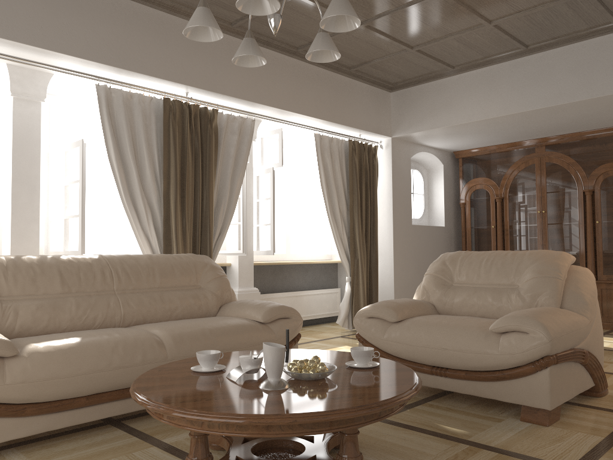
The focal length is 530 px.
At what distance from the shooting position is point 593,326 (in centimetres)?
324

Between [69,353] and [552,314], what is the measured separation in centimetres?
249

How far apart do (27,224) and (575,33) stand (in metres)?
5.00

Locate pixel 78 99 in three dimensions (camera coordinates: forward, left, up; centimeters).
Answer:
(454, 195, 111)

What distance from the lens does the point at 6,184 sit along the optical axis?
4.01 m

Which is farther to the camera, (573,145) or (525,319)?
(573,145)

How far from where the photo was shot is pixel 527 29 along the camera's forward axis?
15.8 feet

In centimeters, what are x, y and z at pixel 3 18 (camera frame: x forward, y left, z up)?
(345, 197, 137)

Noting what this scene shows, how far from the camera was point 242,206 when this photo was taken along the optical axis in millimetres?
5253

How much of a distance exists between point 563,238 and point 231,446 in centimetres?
548

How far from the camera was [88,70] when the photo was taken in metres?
4.05

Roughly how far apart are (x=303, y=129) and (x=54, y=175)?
2681 millimetres

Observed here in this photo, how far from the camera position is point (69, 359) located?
2496 millimetres

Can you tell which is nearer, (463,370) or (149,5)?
(463,370)

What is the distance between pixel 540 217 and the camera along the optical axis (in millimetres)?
6619

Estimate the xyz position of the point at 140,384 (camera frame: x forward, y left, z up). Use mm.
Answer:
(2029, 635, -592)

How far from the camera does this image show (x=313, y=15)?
4496 mm

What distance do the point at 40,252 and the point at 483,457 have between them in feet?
12.2

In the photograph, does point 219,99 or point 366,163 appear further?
point 366,163

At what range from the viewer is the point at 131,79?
428 centimetres

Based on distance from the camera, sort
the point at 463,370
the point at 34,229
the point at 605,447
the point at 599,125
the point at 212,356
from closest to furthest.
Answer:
1. the point at 212,356
2. the point at 605,447
3. the point at 463,370
4. the point at 34,229
5. the point at 599,125

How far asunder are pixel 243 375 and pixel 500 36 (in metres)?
4.22

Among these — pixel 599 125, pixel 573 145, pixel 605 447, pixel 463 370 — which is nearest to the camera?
pixel 605 447
